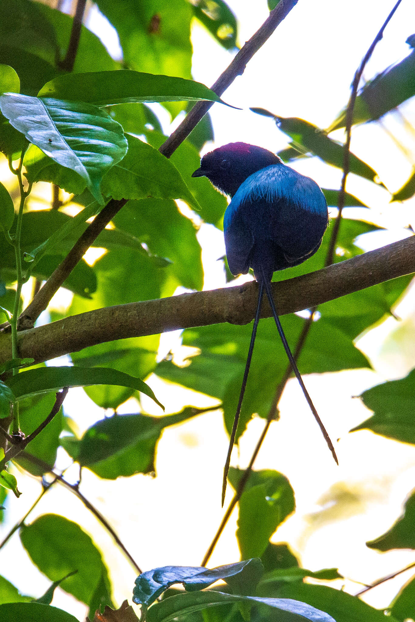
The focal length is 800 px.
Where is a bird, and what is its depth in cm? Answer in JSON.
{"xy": [266, 232], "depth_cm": 42.9}
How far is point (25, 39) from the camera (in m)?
0.510
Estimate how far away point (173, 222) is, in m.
0.532
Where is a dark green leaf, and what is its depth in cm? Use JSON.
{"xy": [125, 88], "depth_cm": 36.5}
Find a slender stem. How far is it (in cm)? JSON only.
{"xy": [85, 503], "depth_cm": 48.8}
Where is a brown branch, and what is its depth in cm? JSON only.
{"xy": [68, 265], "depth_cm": 43.1}
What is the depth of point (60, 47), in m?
0.527
